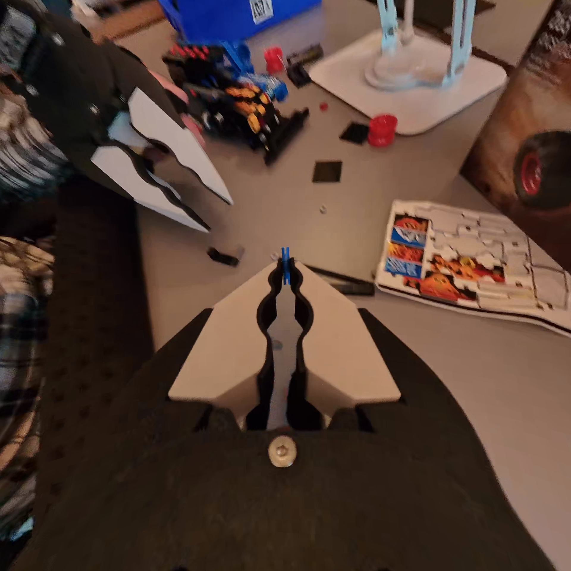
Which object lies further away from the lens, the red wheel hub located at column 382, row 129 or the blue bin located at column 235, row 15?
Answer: The blue bin.
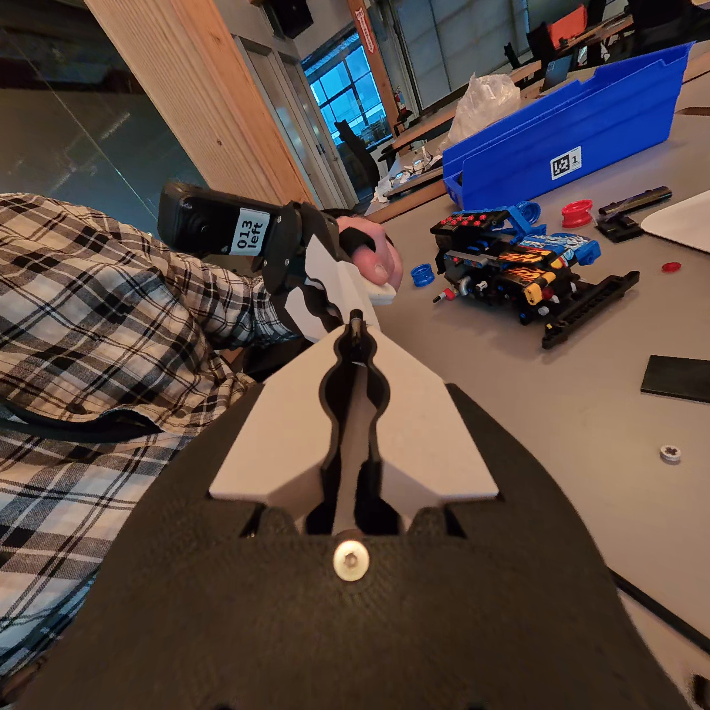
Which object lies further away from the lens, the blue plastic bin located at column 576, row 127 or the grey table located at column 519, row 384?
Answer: The blue plastic bin.
